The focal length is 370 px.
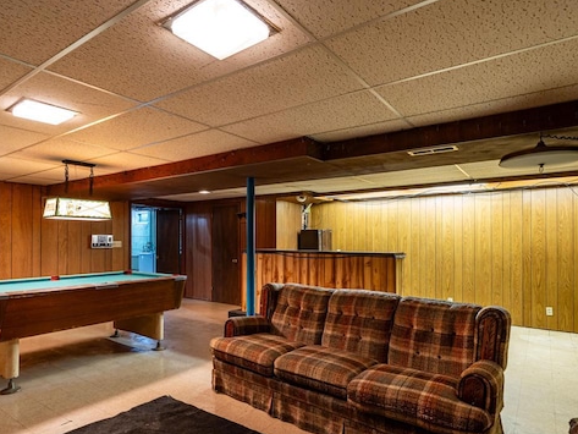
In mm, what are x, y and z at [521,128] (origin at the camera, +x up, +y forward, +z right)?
(618, 2731, 1632)

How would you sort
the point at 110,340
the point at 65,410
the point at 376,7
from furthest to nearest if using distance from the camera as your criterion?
the point at 110,340 > the point at 65,410 > the point at 376,7

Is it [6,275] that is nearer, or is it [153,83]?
[153,83]

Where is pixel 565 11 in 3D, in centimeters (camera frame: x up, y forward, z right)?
(80, 153, 107)

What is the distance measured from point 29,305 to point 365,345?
2935 mm

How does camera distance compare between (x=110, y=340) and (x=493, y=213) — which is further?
(x=493, y=213)

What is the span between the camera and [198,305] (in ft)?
24.7

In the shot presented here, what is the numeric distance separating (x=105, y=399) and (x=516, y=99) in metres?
3.86

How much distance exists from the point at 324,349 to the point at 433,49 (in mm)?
2217

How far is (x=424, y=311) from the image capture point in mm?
2832

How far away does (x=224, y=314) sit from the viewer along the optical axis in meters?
6.59

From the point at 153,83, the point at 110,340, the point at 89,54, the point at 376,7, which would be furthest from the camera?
the point at 110,340

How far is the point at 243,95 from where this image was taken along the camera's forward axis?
2340 millimetres

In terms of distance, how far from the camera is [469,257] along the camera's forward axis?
6.44 m

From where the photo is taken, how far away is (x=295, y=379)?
2.59 meters

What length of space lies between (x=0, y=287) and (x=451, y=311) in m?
4.42

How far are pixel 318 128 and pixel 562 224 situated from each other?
186 inches

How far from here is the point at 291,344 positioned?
122 inches

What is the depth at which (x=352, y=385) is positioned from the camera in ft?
7.56

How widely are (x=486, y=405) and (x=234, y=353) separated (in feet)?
5.87

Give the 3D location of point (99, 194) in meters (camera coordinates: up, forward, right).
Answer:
(0.36, 5.94, -3.17)

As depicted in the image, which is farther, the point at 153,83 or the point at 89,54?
the point at 153,83

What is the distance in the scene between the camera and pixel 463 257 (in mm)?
6493
